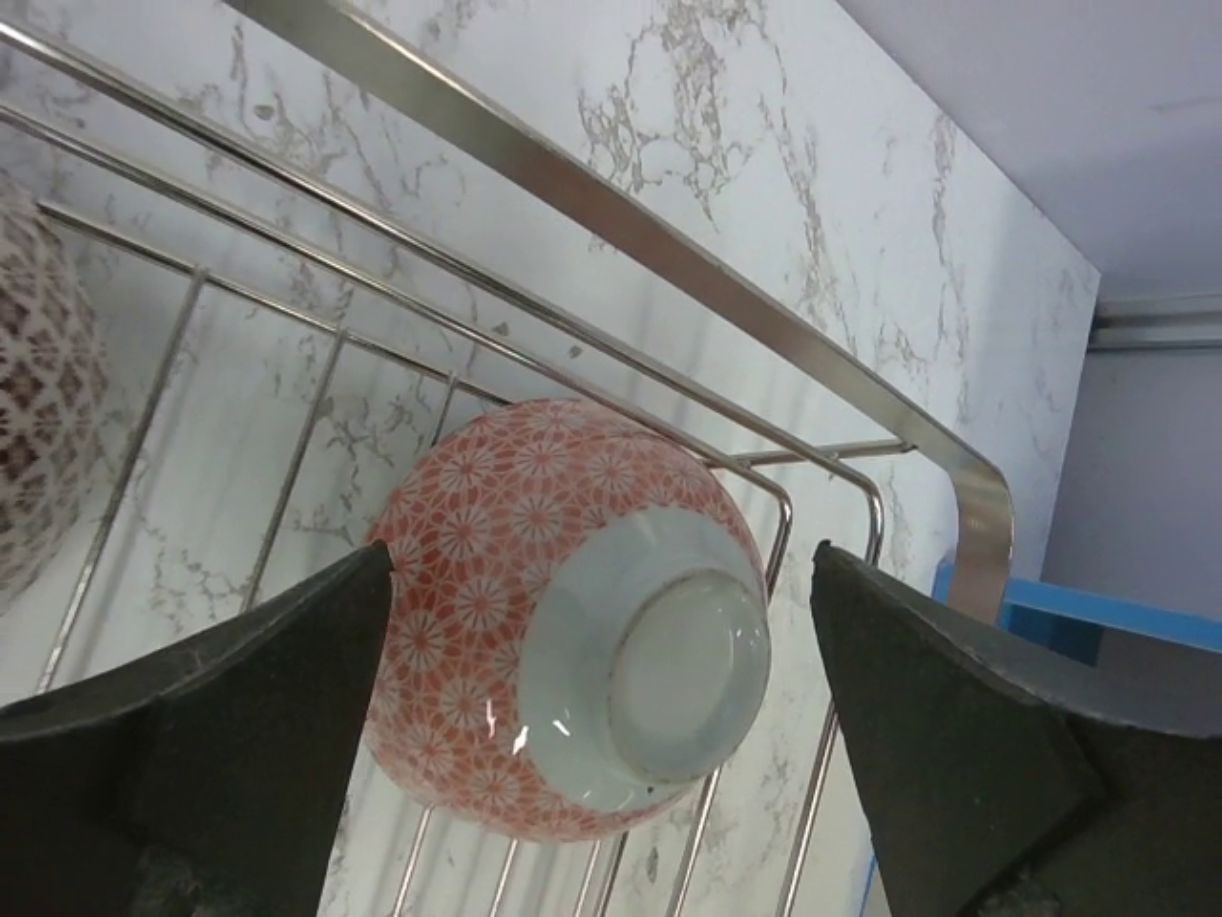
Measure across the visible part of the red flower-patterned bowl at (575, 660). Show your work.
Actual size ≈ 10.0 cm
Edges: (565, 840), (573, 400)
Size in pixels = √((573 - 565)² + (840 - 400)²) = 440 px
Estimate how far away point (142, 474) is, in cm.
16.9
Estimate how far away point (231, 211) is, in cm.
17.4
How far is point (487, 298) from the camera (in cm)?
21.7
